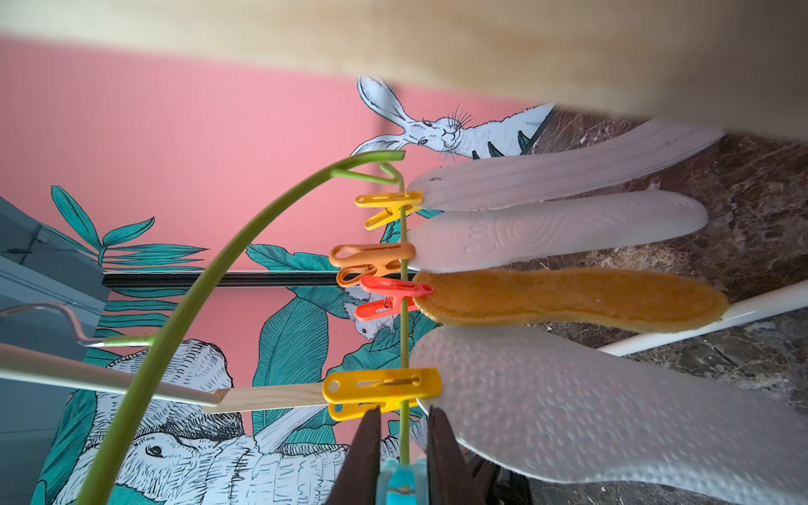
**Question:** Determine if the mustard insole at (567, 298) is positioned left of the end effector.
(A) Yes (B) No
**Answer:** B

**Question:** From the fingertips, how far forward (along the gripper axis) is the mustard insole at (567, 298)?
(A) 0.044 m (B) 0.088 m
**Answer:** B

